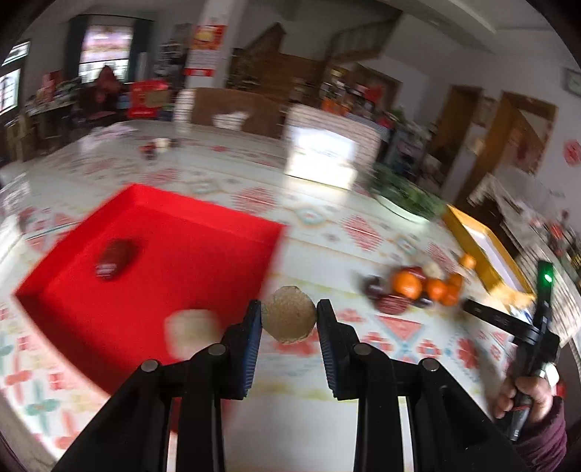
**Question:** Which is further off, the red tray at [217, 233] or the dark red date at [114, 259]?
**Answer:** red tray

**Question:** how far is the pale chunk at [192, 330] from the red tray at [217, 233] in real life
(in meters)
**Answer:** 0.15

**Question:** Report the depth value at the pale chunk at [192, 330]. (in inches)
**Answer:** 6

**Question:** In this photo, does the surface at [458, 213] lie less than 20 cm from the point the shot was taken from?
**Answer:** No.

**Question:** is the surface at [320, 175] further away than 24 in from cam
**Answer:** No.

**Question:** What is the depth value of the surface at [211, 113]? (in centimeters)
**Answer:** 83

